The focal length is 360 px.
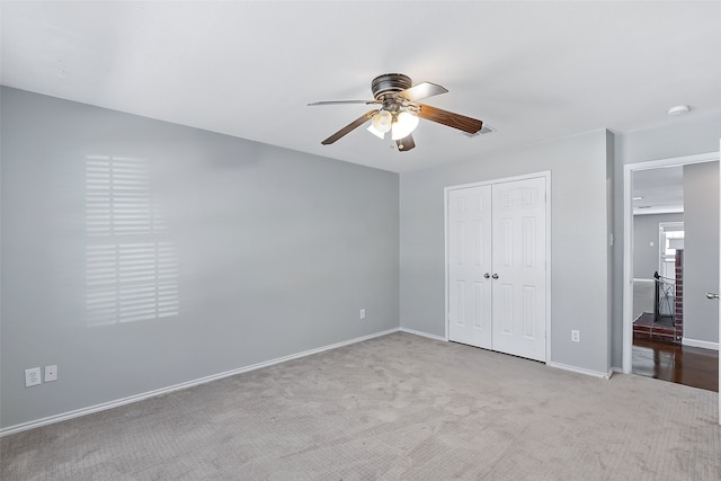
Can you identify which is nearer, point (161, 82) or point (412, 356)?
point (161, 82)

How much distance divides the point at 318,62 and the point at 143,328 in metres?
2.50

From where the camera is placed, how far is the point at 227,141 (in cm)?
349

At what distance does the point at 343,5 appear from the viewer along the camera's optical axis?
1.60m

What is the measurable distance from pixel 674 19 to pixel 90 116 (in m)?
3.69

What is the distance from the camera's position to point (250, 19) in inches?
67.2

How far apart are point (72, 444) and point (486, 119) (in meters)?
3.81

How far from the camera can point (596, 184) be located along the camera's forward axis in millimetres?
3398

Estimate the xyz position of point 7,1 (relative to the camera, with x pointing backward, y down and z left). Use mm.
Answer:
(-1573, -1046, 1547)

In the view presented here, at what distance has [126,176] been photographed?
9.46 feet

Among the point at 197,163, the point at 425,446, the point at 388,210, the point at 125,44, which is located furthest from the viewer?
the point at 388,210

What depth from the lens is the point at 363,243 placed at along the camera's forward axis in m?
4.74

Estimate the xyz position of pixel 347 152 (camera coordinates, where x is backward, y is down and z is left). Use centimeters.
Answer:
(-413, -101, 15)

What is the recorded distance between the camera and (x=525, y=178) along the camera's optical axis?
12.8ft

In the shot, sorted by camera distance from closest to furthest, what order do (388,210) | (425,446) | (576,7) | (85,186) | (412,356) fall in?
1. (576,7)
2. (425,446)
3. (85,186)
4. (412,356)
5. (388,210)

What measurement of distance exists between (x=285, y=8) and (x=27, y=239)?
7.78 ft

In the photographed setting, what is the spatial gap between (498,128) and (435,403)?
245 centimetres

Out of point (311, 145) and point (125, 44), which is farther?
point (311, 145)

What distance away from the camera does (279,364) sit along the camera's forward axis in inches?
150

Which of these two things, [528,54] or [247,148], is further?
[247,148]

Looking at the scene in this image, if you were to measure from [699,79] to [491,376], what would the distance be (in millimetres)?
2737

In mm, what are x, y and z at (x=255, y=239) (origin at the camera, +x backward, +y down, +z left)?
(-3691, -12, 1082)

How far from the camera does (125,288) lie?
9.40 feet
